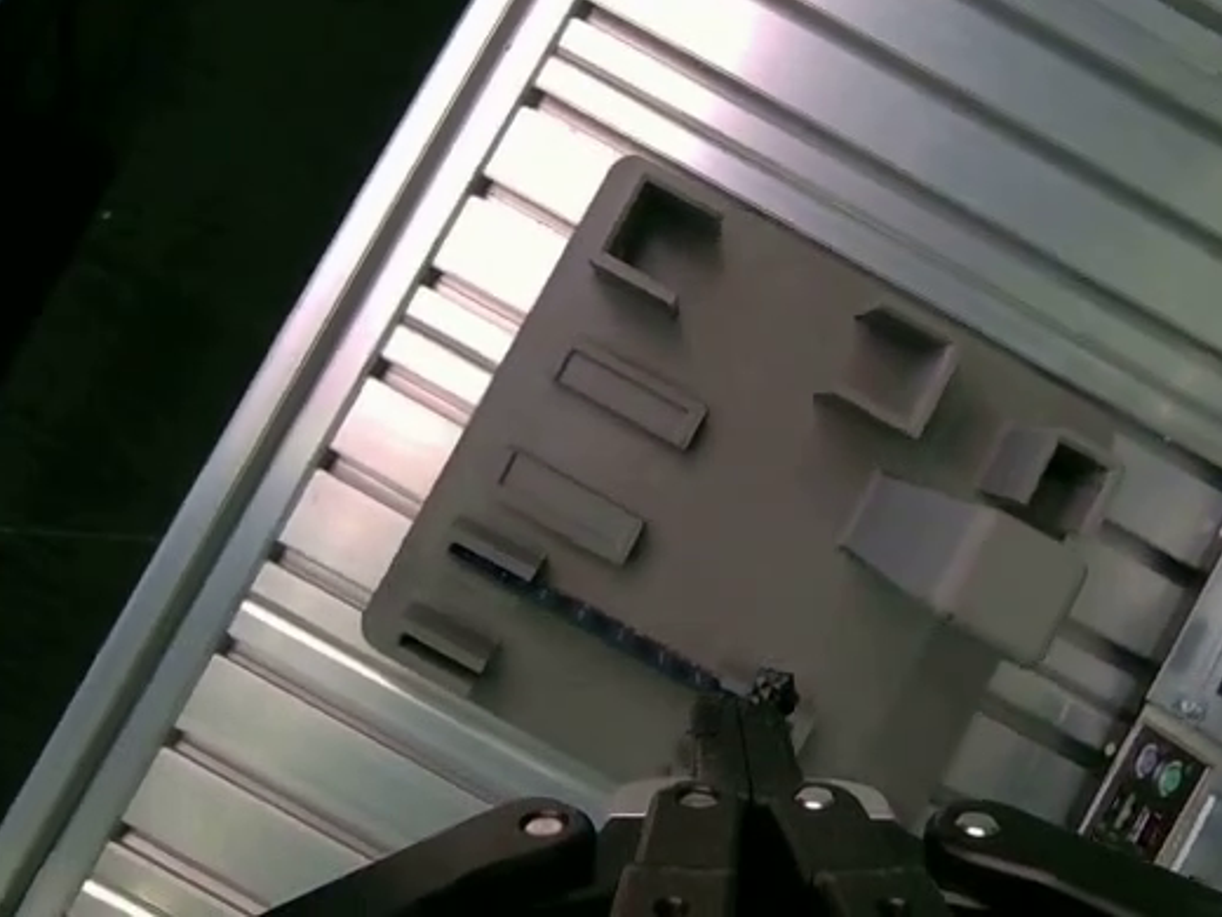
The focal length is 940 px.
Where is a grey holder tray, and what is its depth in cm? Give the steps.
Position in the image: (647, 527)
Edge pixels: (491, 388), (994, 665)
Apparent size = sqrt((994 - 491)^2 + (665 - 388)^2) = 574 px
Actual size: about 21.5 cm
Distance = focal length * actual size / apparent size = 940 * 21.5 / 574 = 35.2 cm
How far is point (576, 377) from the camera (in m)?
0.34
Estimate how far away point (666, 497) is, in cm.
34.7
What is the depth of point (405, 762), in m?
0.35
